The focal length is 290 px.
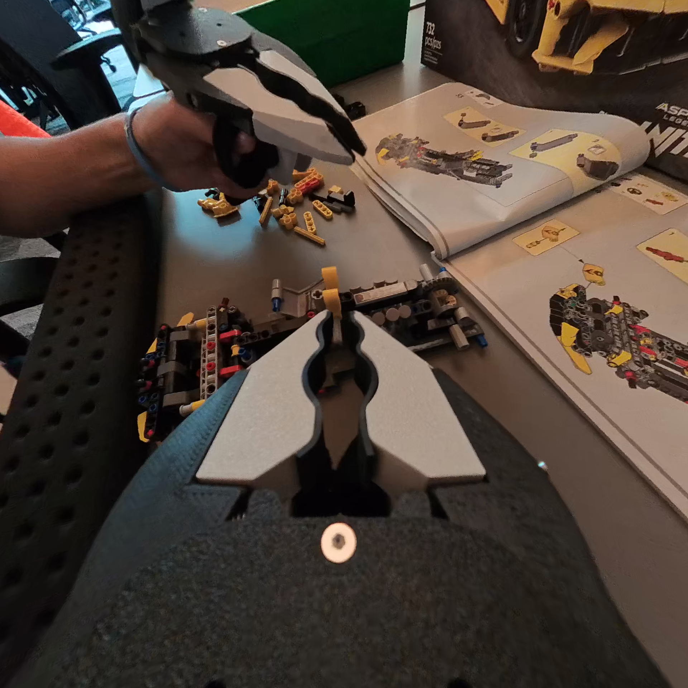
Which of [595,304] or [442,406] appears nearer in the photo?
[442,406]

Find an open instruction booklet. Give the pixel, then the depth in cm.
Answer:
(558, 283), 20.5 cm

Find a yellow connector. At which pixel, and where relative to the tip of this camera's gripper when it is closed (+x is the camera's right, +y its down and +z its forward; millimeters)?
[330,297], offset (-6, -9, -1)

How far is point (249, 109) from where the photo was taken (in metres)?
0.173

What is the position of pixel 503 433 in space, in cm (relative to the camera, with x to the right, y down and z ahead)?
(4.1, 2.3, 7.3)

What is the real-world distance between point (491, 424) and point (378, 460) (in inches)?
1.27

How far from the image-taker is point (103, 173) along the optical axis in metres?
0.272

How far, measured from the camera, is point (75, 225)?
30.5 centimetres

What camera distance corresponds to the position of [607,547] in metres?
0.135

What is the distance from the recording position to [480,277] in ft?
0.714

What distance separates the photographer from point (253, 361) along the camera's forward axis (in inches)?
7.34

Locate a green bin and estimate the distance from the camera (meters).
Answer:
(335,37), 0.385 meters

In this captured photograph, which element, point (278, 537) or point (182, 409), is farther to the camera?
point (182, 409)

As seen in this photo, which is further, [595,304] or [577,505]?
[595,304]

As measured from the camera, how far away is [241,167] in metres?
0.216

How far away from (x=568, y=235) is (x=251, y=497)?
0.278 metres

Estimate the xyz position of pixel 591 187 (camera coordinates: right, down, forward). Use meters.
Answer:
(0.201, -0.127, 0.235)

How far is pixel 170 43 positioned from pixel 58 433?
25.5 centimetres

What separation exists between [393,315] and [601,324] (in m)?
0.137

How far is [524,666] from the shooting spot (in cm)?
3.8
